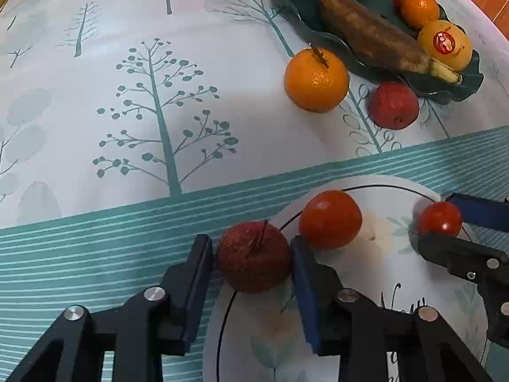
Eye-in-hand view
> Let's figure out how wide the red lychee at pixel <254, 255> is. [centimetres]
3.1 centimetres
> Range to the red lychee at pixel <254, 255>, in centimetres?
10.4 centimetres
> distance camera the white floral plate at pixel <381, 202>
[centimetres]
14.8 centimetres
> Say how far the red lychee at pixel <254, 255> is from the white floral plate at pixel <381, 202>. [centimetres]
9.0 centimetres
